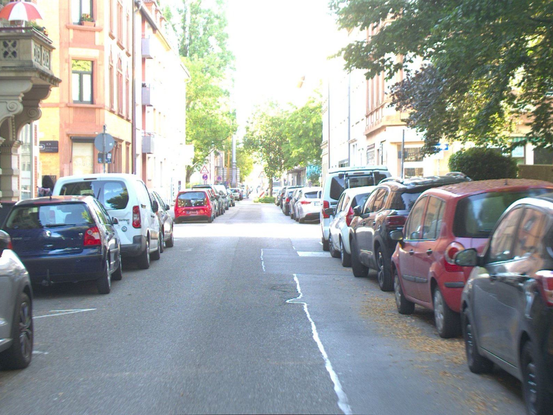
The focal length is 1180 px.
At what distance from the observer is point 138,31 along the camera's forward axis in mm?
58598

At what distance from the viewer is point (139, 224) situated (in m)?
21.5

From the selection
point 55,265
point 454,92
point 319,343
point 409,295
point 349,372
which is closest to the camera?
point 349,372

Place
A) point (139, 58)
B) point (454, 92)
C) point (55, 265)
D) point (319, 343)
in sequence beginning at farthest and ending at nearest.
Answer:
point (139, 58), point (454, 92), point (55, 265), point (319, 343)

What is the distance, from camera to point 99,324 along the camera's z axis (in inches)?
525

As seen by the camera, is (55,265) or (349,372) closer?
(349,372)

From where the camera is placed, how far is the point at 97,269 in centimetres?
1692

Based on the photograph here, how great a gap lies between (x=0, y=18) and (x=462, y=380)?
70.1 feet

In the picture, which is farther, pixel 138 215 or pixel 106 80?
pixel 106 80

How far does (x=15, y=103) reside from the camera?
94.0 ft

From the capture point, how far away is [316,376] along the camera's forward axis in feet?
31.9

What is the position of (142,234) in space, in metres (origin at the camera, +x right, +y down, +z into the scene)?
(-2.43, 0.49, 21.51)

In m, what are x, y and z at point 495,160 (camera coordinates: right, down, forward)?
(5.89, -1.26, 31.88)

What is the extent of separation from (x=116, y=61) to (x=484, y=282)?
4197cm

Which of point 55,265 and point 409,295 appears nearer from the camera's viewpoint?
point 409,295

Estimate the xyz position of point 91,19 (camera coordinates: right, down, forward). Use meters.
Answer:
(-7.74, -7.78, 49.43)

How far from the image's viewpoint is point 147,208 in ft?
70.6

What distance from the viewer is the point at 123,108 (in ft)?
170

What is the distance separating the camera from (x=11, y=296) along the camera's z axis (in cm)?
930

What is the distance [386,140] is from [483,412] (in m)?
47.0

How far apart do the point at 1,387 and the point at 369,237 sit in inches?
449

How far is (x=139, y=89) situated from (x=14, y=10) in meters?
31.5

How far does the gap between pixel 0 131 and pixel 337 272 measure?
11298mm
